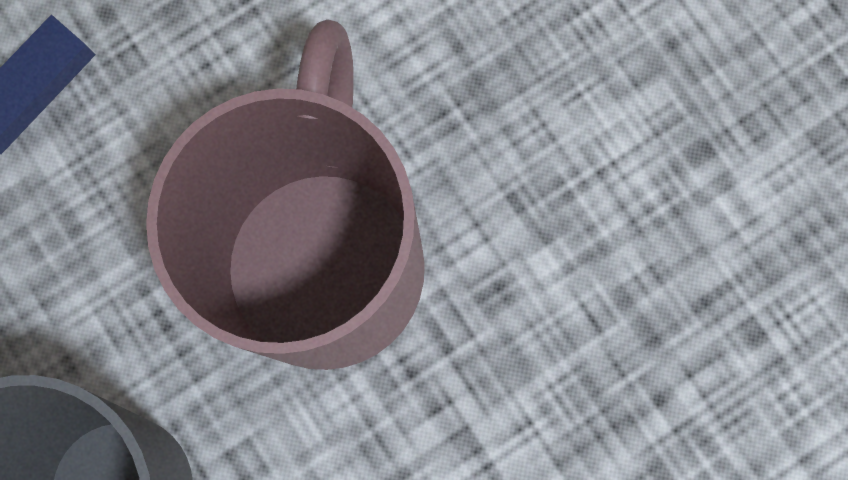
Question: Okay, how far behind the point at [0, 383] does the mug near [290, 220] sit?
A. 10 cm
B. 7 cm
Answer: A. 10 cm

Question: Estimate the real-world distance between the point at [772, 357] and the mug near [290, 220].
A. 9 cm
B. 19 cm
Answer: B. 19 cm

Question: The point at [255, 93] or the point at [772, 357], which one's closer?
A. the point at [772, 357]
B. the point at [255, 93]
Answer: B. the point at [255, 93]

